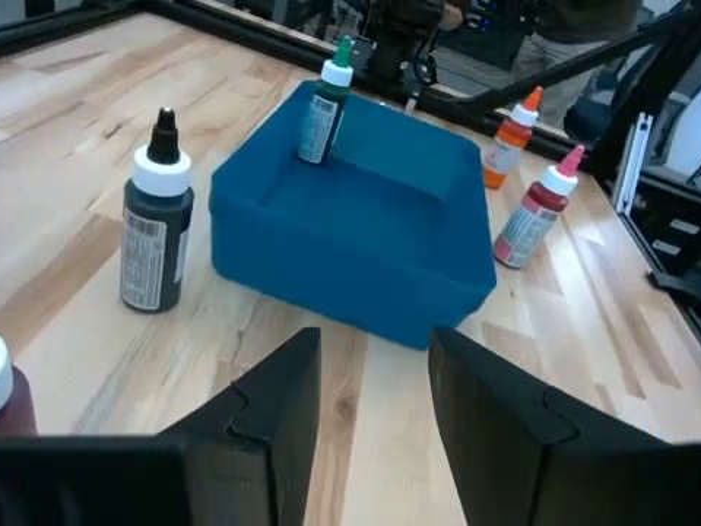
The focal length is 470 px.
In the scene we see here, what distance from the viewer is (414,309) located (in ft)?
0.96

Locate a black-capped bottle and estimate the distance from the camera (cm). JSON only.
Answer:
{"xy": [155, 215], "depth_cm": 23.5}

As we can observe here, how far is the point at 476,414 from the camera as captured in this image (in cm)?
7.8

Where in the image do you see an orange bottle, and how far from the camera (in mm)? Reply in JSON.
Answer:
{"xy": [507, 142], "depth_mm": 549}

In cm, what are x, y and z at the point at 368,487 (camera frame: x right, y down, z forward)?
(0.9, 11.2, 23.5)

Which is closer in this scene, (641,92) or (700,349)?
(700,349)

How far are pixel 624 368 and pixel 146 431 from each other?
1.135ft

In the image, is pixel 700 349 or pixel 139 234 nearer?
pixel 139 234

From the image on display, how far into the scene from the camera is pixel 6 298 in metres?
0.25

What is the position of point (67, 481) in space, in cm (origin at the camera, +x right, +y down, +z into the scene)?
(-2.1, 1.6, 3.4)

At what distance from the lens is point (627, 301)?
458 millimetres

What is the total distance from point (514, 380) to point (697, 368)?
0.43m

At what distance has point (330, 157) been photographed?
50.3cm

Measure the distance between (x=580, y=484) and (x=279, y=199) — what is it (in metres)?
0.38

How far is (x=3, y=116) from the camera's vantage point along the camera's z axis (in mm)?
379

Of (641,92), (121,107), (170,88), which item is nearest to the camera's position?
(121,107)

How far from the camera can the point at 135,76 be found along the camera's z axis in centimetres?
50.8

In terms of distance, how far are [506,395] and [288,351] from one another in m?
0.04

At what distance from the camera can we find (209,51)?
0.64m
